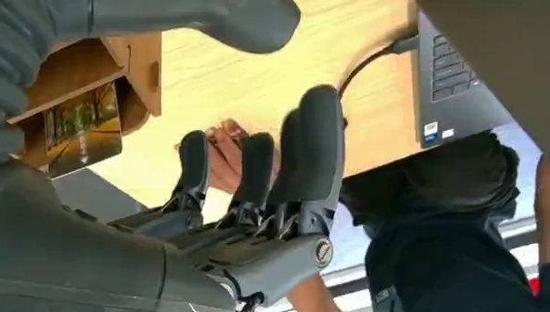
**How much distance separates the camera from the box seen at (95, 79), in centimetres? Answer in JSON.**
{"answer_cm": 21.6}

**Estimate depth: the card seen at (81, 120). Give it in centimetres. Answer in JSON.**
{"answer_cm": 23.8}

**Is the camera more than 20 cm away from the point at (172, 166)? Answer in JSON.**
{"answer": true}

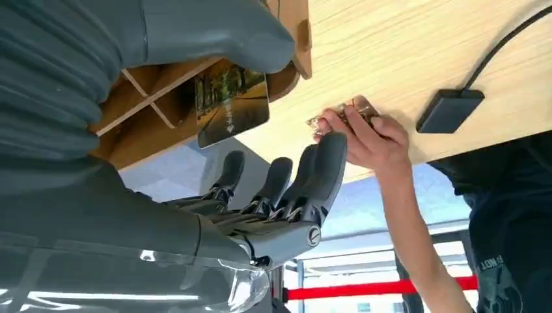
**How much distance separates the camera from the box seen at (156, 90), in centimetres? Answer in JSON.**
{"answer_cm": 17.2}

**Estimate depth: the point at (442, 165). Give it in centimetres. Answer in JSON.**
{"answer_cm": 69.0}

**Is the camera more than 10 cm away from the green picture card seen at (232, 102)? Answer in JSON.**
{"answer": true}

